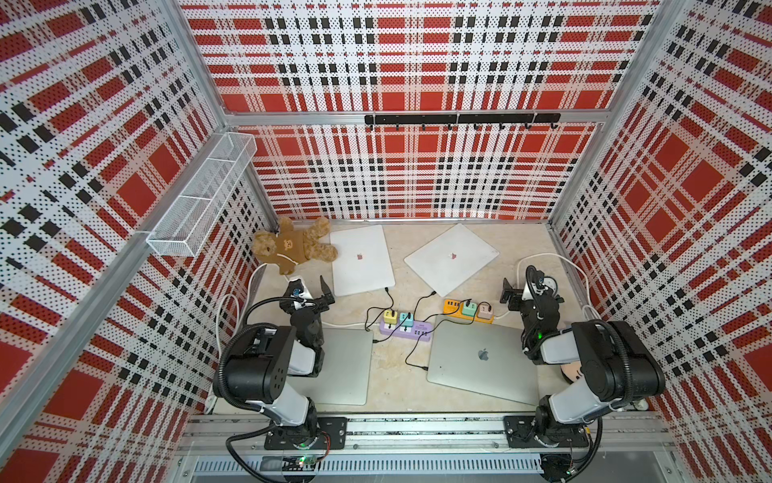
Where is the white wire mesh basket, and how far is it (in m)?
(183, 230), 0.695 m
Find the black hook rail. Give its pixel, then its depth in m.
(423, 120), 0.897 m
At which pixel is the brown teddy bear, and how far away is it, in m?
(287, 246), 1.047 m
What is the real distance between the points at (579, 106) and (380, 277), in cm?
83.3
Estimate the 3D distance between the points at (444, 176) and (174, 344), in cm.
97.6
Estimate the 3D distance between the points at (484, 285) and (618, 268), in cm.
41.0
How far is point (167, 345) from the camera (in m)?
0.711
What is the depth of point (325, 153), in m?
1.034
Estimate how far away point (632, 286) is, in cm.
86.1
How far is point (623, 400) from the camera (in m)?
0.494
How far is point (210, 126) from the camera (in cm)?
87.3
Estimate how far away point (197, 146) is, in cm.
81.5
